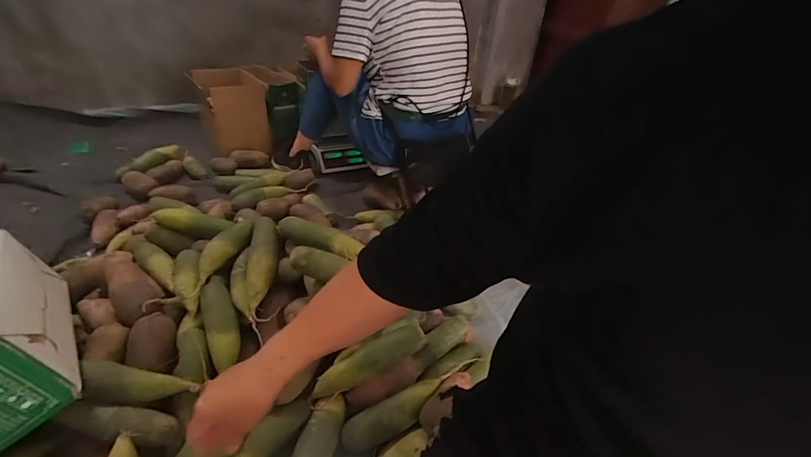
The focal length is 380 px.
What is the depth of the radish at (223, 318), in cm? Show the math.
Opposite edges: (211, 276), (230, 367)
Actual size ≈ 17.6 cm
Apparent size = √((230 - 211)² + (367 - 276)²) = 93 px
Distance from the camera = focal length · actual size / apparent size = 380 · 17.6 / 93 = 71.9 cm
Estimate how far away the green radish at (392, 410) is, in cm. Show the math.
Opposite edges: (341, 433), (443, 379)
Actual size ≈ 20.0 cm
Apparent size = √((443 - 341)² + (433 - 379)²) = 115 px
Distance from the camera = focal length · actual size / apparent size = 380 · 20.0 / 115 = 66.1 cm
